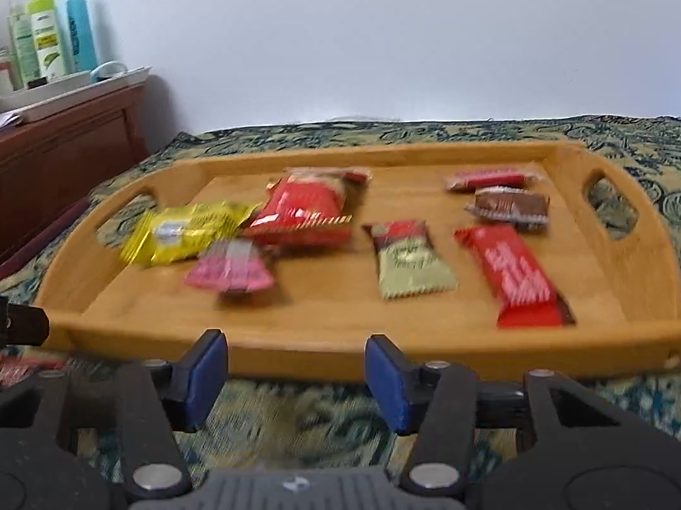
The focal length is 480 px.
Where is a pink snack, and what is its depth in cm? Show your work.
Location: (231, 273)
Edges: (188, 273), (265, 263)
Span in the image = sqrt((265 - 188)**2 + (273 - 263)**2) = 78 px
Real span ~ 4.0 cm
Depth = focal length * real span / span in the image = 480 * 4.0 / 78 = 24.6 cm
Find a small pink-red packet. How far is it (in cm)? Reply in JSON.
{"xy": [491, 181], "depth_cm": 32.0}
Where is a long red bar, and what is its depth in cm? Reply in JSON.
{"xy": [517, 276], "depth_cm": 20.5}
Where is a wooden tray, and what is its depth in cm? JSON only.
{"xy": [641, 330], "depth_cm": 15.2}
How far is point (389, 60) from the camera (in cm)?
66.4
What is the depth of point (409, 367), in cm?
10.3
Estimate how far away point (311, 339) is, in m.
0.19
